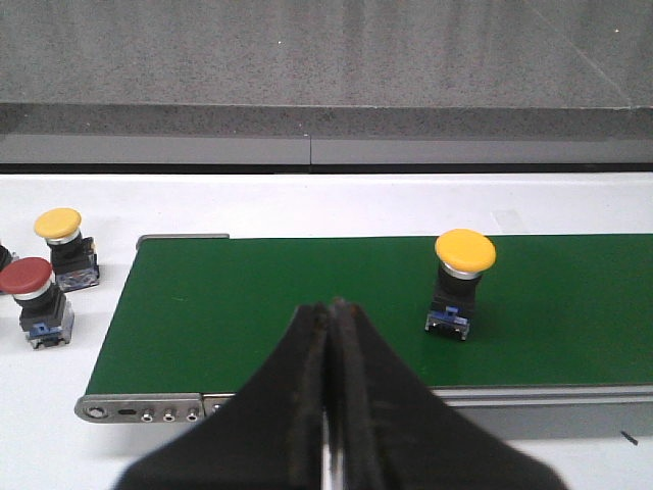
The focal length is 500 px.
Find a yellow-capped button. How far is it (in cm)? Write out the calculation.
Position in the image: (467, 250)
Edge pixels: (436, 250), (495, 250)
Size in the image = 495 - 436 = 59 px
True size ≈ 3.9 cm
Distance from the camera = focal length * true size / size in the image = 500 * 3.9 / 59 = 33.1 cm
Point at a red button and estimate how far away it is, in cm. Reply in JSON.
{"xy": [23, 276], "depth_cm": 38.9}
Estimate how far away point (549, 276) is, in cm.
41.2
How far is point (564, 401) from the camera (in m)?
0.343
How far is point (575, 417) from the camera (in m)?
0.393
